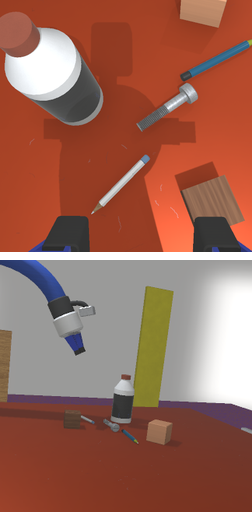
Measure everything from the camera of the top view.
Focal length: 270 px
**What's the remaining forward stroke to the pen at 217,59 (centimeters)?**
24.6 cm

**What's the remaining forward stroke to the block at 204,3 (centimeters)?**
24.8 cm

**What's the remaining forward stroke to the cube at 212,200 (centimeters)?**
14.1 cm

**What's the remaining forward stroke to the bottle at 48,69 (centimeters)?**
13.5 cm

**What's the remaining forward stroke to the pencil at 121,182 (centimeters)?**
18.8 cm

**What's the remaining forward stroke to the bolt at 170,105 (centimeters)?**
21.5 cm

